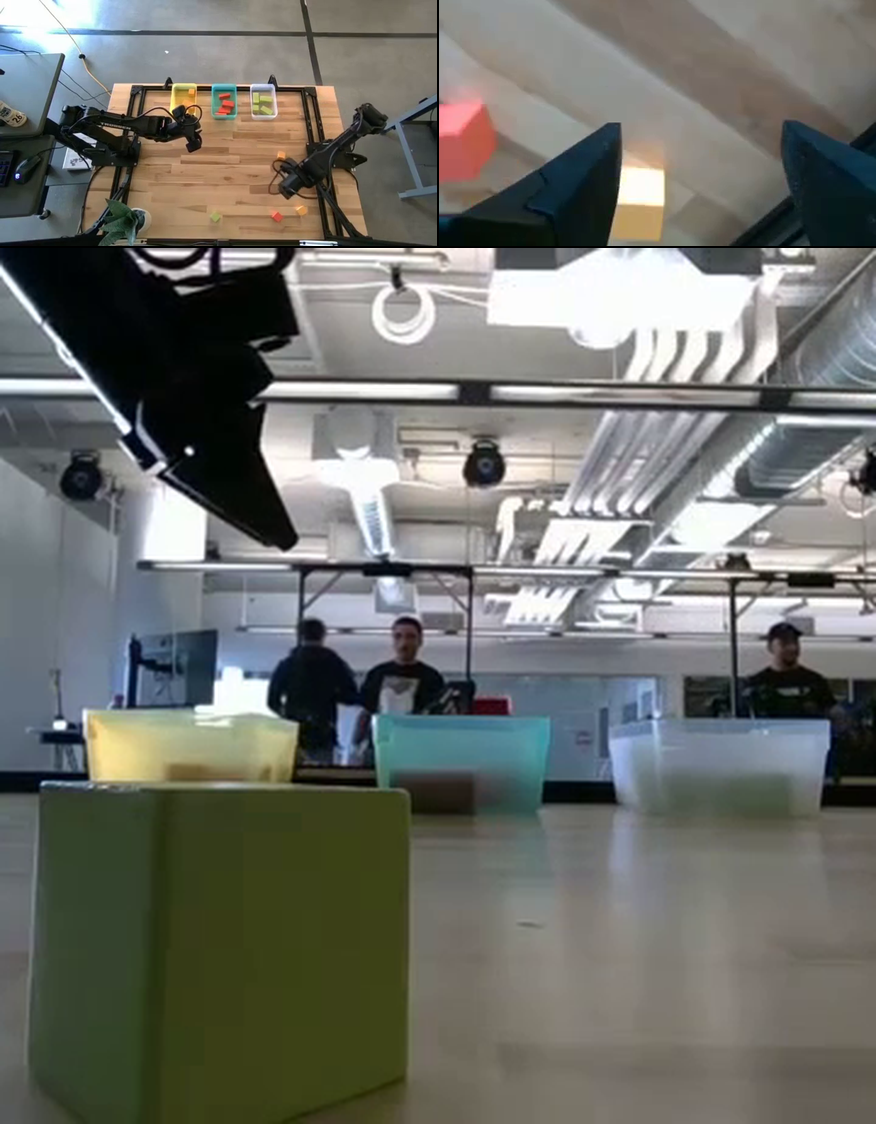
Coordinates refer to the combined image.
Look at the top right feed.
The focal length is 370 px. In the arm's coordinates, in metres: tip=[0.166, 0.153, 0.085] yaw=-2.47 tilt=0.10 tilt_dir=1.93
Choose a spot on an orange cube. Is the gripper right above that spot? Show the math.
Orange cube: at (638, 201)
Going straight down, the gripper lands at: (697, 25)
Gap right in the picture ≈ -0.030 m
Gap up in the picture ≈ -0.095 m
Picture right, in the arm's axes = (cos(yaw), sin(yaw)) = (cos(-2.47), sin(-2.47)) = (-0.783, -0.622)
Picture up, in the arm's axes = (-sin(yaw), cos(yaw)) = (0.622, -0.783)
Move = gap right · picture right + gap up · picture up = -0.030 · (-0.783, -0.622) + (-0.095) · (0.622, -0.783) = (-0.036, 0.093) m
New position = tip + move = (0.166, 0.153) + (-0.036, 0.093) = (0.130, 0.246) m
Distance to move = √((-0.036)² + 0.093²) = 0.100 m
Lined up (within 0.02 m)? 0.100 ≥ 0.02, so no
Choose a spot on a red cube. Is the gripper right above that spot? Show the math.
Red cube: at (451, 139)
Going straight down, the gripper lands at: (697, 25)
Gap right in the picture ≈ -0.125 m
Gap up in the picture ≈ -0.049 m
Picture right, in the arm's axes = (cos(yaw), sin(yaw)) = (cos(-2.47), sin(-2.47)) = (-0.783, -0.622)
Picture up, in the arm's axes = (-sin(yaw), cos(yaw)) = (0.622, -0.783)
Move = gap right · picture right + gap up · picture up = -0.125 · (-0.783, -0.622) + (-0.049) · (0.622, -0.783) = (0.067, 0.116) m
New position = tip + move = (0.166, 0.153) + (0.067, 0.116) = (0.233, 0.269) m
Distance to move = √(0.067² + 0.116²) = 0.134 m
Lined up (within 0.02 m)? 0.134 ≥ 0.02, so no
